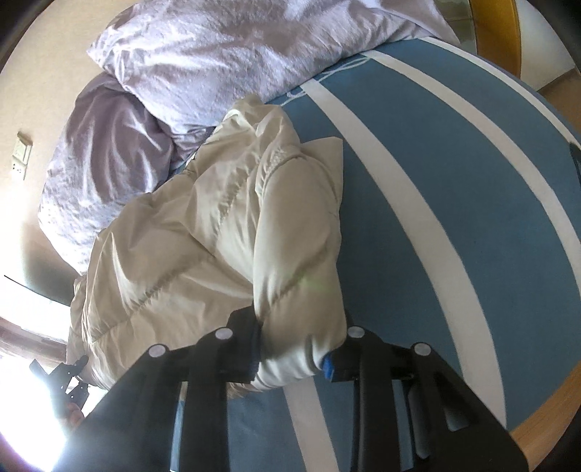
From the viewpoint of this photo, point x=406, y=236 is 148mm away.
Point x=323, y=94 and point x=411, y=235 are 233mm apart.
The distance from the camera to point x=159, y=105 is 283mm.
